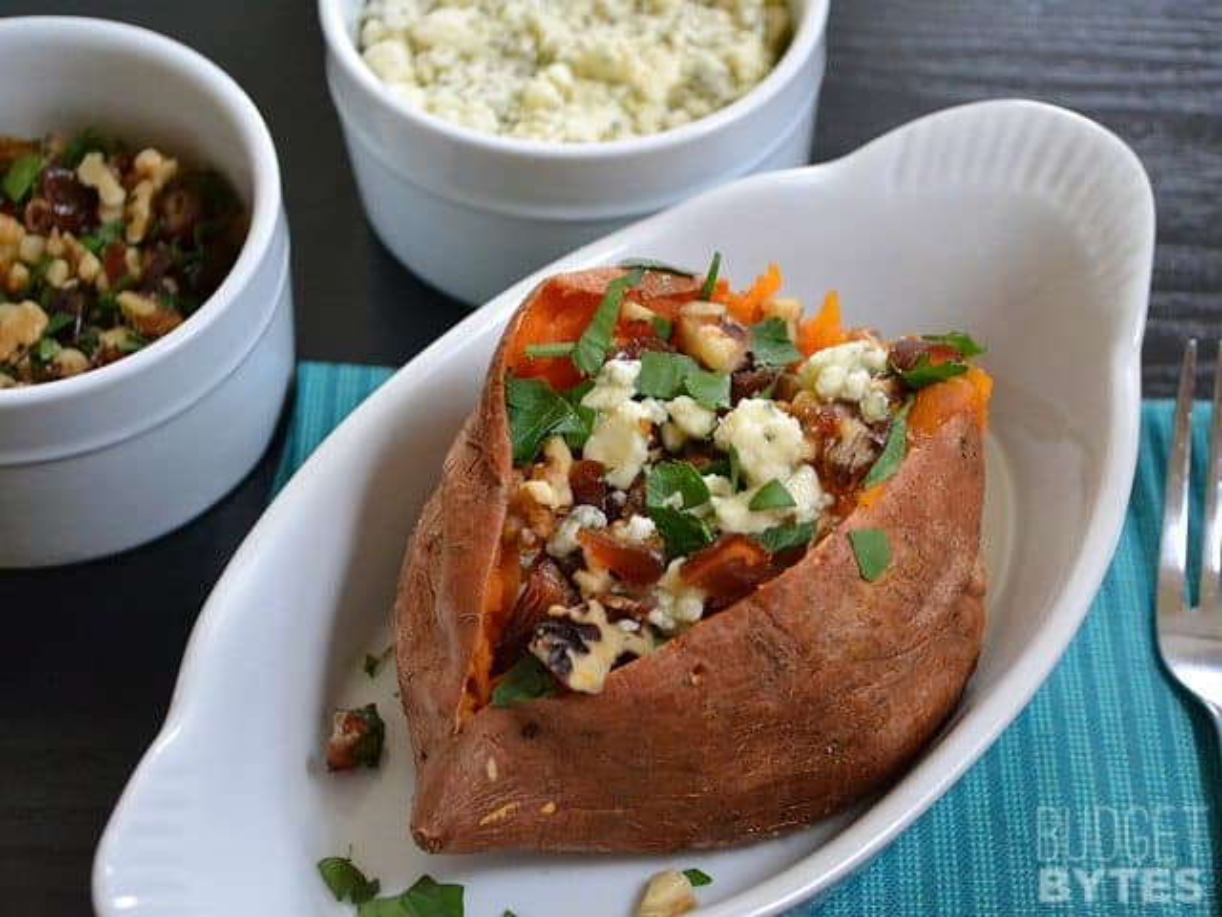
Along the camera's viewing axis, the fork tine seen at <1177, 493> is 0.439 metres out.
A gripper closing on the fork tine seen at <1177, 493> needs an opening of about 0.004 metres.
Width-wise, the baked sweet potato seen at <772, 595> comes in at 0.085 metres.
